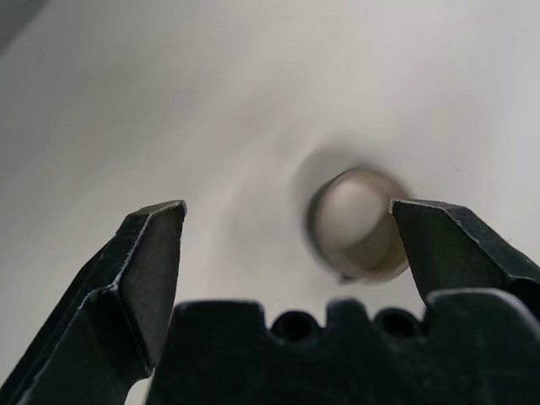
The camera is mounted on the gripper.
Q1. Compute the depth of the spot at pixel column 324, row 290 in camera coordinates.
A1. 14.3 centimetres

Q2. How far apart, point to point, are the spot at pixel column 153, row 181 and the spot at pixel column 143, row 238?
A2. 6.7 centimetres

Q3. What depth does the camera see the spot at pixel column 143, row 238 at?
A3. 6.9 centimetres

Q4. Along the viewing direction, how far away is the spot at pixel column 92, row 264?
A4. 6.3 centimetres

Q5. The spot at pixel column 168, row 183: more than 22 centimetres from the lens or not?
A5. no

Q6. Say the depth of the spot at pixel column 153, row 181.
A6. 13.2 centimetres

